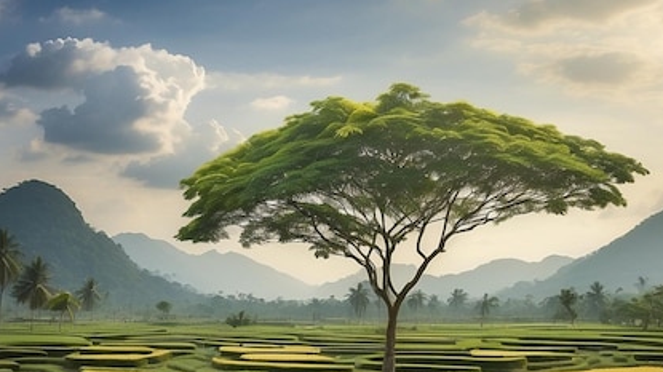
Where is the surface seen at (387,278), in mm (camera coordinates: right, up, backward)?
(2891, -4768, -35845)

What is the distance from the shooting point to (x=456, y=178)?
3163cm

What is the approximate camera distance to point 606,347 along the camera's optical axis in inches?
2478

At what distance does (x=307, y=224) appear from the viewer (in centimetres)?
3650

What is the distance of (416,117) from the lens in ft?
98.7

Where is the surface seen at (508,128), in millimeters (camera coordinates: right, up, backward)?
(8285, 2690, -32470)

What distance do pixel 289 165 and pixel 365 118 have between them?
384 cm

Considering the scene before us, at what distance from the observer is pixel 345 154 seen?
3084 cm

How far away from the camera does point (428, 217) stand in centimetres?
3534

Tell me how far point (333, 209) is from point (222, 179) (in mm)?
5472

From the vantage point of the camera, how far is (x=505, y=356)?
47779 millimetres

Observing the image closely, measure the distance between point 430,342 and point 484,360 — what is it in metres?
22.2

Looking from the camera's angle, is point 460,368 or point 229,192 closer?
point 229,192

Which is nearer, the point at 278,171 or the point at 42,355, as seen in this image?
the point at 278,171

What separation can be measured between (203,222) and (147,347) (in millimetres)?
29559

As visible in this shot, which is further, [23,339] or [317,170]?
[23,339]

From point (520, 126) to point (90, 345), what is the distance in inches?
1811

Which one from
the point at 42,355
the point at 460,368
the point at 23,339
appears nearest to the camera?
the point at 460,368

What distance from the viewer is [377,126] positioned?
96.7 feet

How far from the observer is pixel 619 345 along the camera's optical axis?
208 ft

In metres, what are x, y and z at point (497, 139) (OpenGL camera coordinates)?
(6.86, 1.92, -28.69)

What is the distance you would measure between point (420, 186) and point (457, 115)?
3548 mm

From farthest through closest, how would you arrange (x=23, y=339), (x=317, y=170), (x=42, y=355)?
(x=23, y=339) > (x=42, y=355) > (x=317, y=170)
